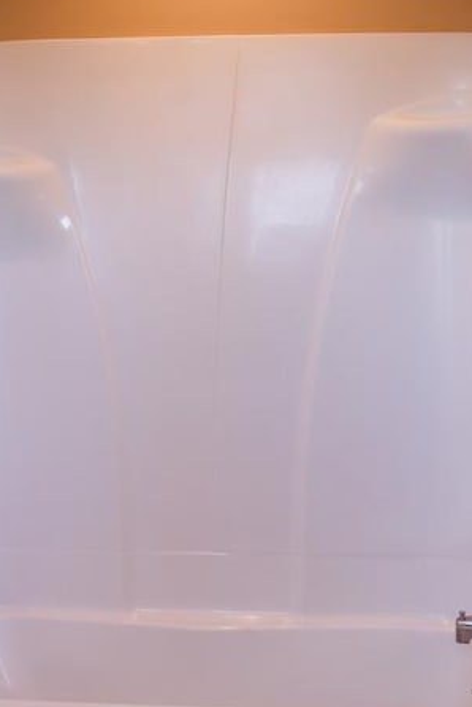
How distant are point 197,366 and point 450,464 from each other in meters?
0.71

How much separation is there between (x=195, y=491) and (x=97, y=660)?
51 cm

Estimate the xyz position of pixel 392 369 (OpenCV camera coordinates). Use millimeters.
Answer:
(406, 41, 3165)

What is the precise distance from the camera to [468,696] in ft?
9.71

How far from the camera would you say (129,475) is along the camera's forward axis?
3214 mm

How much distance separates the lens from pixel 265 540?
126 inches

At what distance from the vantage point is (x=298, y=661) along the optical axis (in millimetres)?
3147

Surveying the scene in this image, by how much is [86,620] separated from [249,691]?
47 cm

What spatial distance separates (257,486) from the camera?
3.20 m

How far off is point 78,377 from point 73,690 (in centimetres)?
82

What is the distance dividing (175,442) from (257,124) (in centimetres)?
86

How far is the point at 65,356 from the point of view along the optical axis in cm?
319

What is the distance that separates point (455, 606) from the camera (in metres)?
3.18

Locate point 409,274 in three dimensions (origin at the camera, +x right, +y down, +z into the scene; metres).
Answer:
(0.45, -0.21, 3.15)

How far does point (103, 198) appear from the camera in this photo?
315 cm

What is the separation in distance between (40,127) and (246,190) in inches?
22.4

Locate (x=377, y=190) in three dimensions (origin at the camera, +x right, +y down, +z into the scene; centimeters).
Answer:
(36, -42, 311)

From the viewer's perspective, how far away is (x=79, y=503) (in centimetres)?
323
